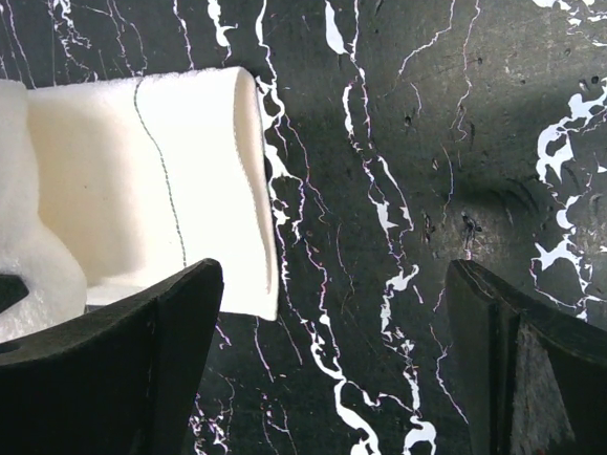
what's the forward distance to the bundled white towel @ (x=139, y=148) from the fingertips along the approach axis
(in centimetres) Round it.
14 cm.
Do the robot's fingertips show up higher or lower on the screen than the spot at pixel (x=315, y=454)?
Higher.
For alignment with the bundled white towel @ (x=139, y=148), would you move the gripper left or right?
Left.
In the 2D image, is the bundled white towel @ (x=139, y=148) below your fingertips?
No.
